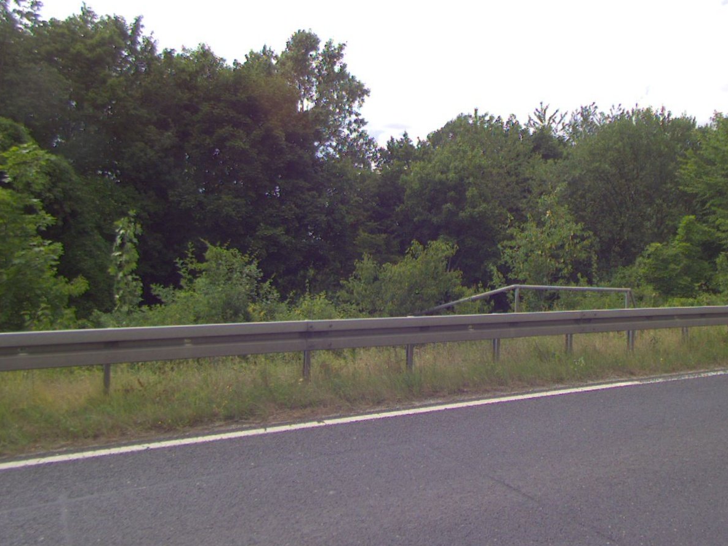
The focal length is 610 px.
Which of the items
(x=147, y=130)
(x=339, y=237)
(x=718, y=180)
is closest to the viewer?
(x=718, y=180)

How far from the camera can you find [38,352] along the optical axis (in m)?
5.27

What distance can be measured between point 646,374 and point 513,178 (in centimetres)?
2749

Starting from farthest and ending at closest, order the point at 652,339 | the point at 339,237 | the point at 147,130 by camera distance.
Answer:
the point at 339,237 > the point at 147,130 > the point at 652,339

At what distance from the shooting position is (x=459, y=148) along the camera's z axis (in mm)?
26826

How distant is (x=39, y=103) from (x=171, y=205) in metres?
6.12

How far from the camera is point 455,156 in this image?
27.4 meters

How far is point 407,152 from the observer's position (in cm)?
3315

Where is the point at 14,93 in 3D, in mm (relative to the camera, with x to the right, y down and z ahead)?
(-13487, -6692, 23977)

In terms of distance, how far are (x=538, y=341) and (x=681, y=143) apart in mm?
18719

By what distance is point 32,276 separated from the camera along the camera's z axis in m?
10.1

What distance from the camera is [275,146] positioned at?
27.0 metres

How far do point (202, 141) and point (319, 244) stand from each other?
6616mm

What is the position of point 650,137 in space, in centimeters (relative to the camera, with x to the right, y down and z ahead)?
(1255, -572, 2577)

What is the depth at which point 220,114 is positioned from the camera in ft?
86.7

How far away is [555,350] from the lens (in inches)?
329

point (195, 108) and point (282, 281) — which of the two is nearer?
point (195, 108)

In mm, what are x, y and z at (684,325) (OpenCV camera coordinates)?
(5551, 882, 10227)

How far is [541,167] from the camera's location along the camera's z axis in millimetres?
28685

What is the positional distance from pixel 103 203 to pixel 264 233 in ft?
20.0

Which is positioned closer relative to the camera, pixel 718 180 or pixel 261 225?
pixel 718 180

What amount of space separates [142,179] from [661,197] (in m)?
22.5

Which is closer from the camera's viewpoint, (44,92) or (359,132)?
(44,92)
